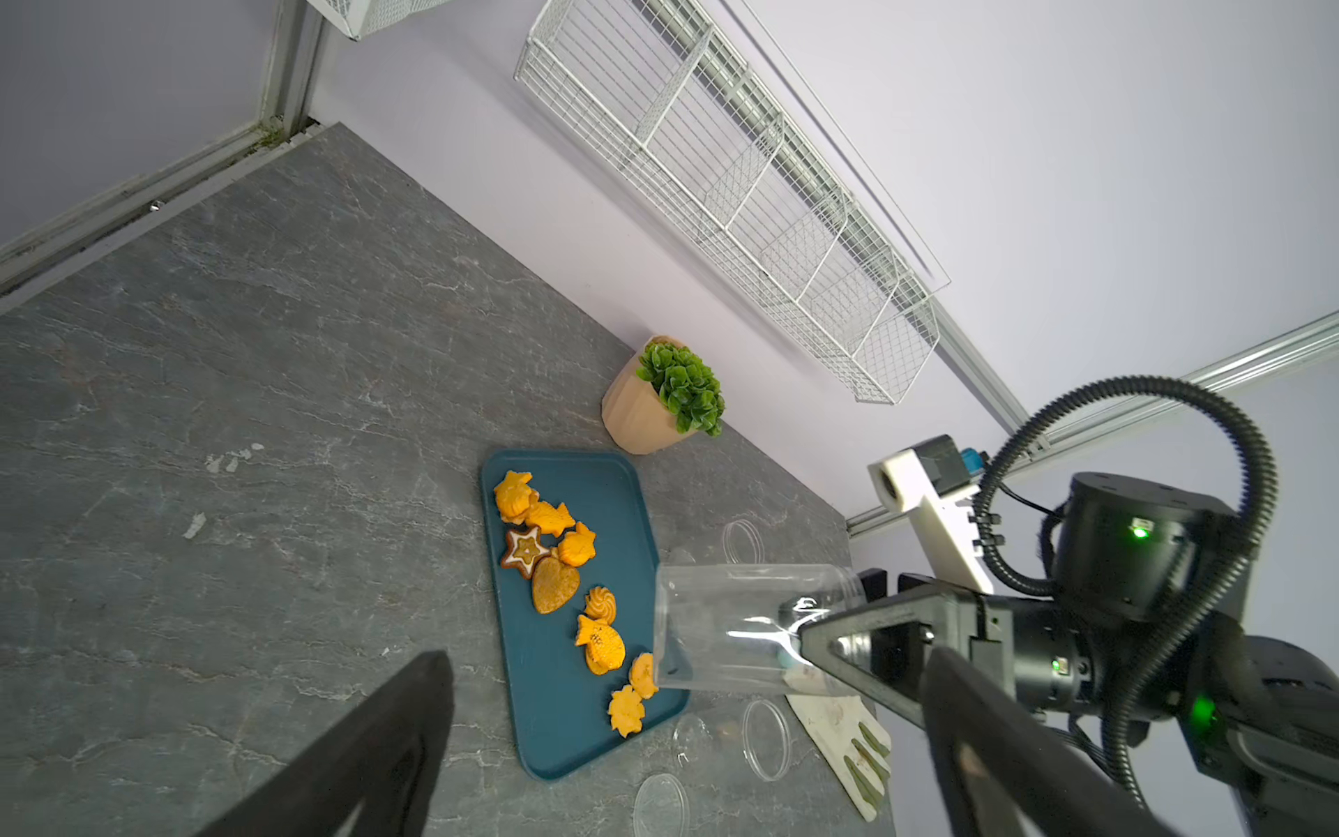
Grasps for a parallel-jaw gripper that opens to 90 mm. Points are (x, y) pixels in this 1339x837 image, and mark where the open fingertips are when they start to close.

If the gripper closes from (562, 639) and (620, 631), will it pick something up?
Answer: Yes

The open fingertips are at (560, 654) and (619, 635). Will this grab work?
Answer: Yes

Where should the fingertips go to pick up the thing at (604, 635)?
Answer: [[565, 624], [621, 632]]

